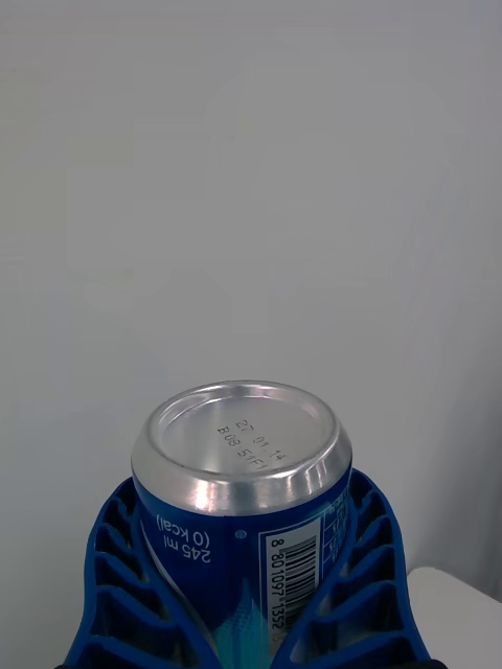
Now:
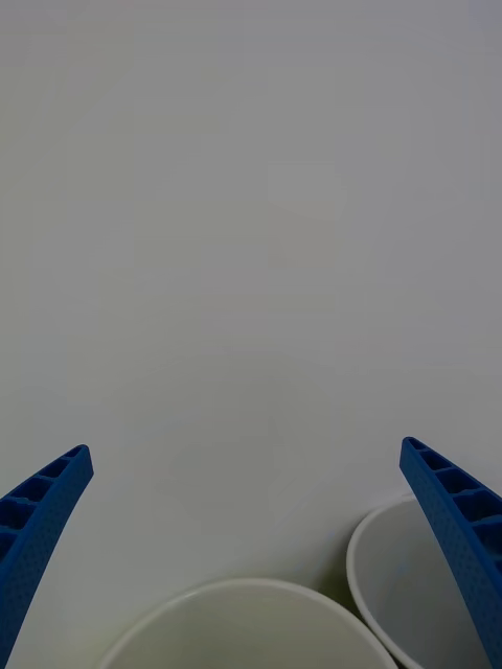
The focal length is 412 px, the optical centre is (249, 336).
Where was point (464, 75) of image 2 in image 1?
out of view
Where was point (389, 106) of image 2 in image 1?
out of view
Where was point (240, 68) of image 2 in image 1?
out of view
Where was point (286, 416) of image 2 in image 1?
out of view
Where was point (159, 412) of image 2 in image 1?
out of view
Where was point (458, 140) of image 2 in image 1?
[190, 52]
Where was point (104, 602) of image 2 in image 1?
out of view
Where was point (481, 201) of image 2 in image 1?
[235, 165]
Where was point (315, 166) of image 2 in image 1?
out of view
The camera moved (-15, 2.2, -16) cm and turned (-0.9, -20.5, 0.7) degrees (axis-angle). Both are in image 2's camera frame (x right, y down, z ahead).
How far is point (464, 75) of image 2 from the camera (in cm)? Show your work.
Match in image 1: out of view, so can't triangulate
Depth ~ 37.7 cm
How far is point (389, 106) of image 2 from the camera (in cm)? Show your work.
Match in image 1: out of view, so can't triangulate
Depth ~ 34.5 cm
